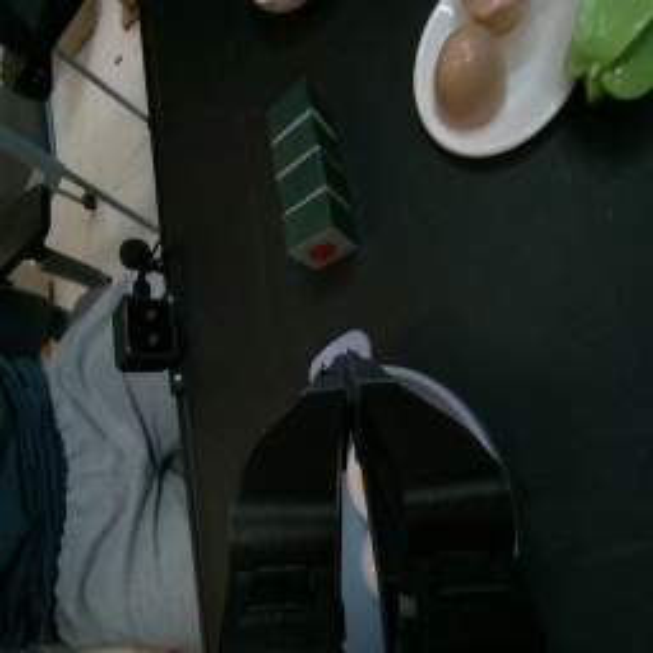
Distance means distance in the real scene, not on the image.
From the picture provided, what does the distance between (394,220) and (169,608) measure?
51.1cm

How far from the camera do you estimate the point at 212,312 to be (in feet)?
1.160

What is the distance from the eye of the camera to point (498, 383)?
0.224m

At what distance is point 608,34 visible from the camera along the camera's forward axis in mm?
193

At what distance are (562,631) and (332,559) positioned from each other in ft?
0.609

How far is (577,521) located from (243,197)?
0.298 metres

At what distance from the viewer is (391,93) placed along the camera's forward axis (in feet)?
0.952

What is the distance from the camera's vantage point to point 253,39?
1.232 feet

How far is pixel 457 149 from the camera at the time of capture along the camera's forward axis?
252mm

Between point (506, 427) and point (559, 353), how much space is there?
4.1 centimetres

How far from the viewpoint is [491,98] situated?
0.238 m

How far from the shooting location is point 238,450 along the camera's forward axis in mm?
316

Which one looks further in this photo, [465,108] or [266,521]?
[465,108]

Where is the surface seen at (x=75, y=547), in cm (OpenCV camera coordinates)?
(-36.5, 24.0, 57.1)

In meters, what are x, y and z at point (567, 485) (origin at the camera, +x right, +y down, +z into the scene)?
(0.120, 0.061, 0.200)

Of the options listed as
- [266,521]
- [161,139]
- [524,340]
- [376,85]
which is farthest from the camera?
[161,139]

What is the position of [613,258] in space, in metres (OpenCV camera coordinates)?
(0.148, -0.026, 0.206)

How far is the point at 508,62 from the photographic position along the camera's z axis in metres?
0.245

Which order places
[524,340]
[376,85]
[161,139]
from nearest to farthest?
[524,340] < [376,85] < [161,139]

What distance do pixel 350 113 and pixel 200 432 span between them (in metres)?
0.231

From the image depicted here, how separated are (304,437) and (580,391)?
176 mm

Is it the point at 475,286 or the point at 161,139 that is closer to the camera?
the point at 475,286

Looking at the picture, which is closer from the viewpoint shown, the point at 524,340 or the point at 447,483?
the point at 447,483
